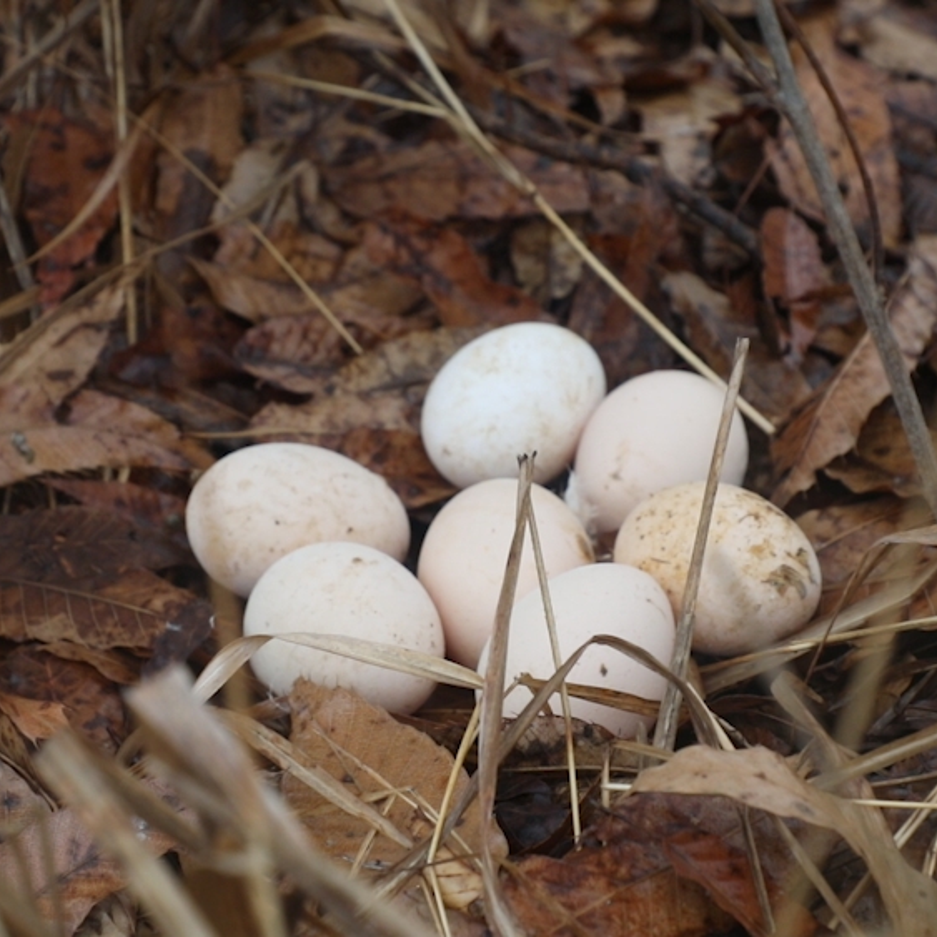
So which is larger, the pale egg shell at (287, 510) or else the twig at (698, 560)?

twig

For the brown fallen leaf at (15, 438) and the twig at (698, 560), which is farther from the camera?

brown fallen leaf

Report the point-to-point distance between the twig at (698, 560) and the brown fallen leaf at (15, 438). Use mm. Just the number.

196

